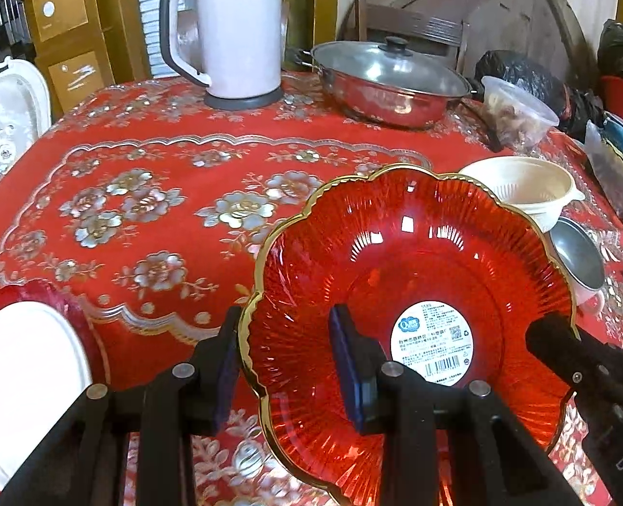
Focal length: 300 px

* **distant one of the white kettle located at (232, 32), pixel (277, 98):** pixel (277, 98)
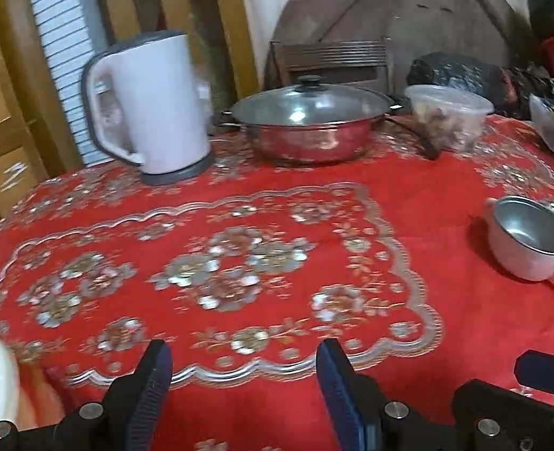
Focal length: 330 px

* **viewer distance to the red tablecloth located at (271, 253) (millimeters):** 347
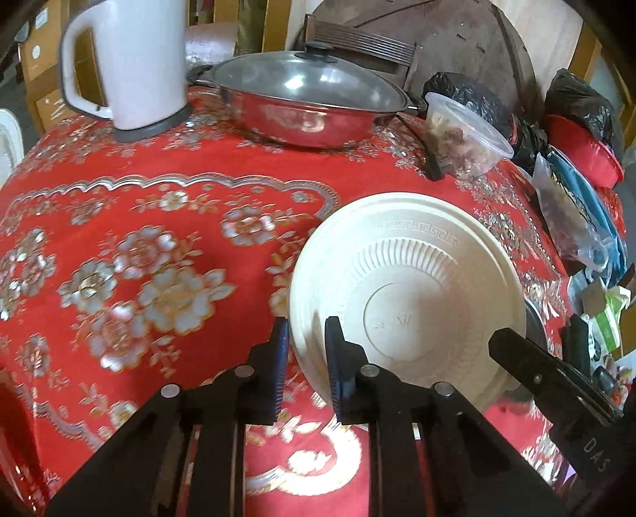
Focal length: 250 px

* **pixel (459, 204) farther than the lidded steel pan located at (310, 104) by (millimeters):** 87
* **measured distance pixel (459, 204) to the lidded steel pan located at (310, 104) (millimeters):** 234
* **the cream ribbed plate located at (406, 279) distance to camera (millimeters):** 163
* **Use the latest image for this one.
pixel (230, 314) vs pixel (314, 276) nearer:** pixel (314, 276)
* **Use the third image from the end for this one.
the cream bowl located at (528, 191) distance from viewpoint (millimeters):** 293
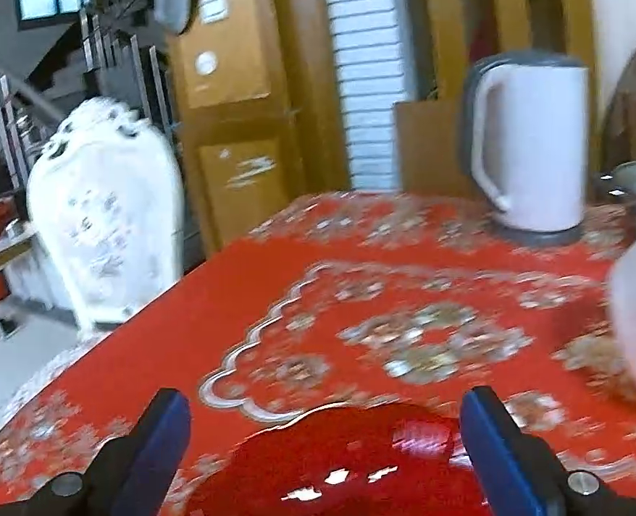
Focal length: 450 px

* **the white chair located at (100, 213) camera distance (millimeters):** 935
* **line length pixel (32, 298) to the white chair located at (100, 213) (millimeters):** 2114
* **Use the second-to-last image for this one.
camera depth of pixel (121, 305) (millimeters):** 152
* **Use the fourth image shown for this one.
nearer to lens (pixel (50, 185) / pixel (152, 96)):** pixel (50, 185)
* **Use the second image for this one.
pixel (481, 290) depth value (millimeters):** 269
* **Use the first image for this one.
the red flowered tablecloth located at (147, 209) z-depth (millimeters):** 280
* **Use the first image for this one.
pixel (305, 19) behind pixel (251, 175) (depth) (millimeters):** 469
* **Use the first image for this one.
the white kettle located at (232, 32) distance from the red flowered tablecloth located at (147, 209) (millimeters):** 280
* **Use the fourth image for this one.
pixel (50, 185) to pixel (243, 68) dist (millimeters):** 604
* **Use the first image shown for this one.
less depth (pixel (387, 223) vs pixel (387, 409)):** pixel (387, 409)
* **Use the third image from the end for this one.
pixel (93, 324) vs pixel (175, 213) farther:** pixel (175, 213)
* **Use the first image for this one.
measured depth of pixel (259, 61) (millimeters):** 379
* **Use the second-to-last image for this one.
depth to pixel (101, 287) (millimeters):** 155
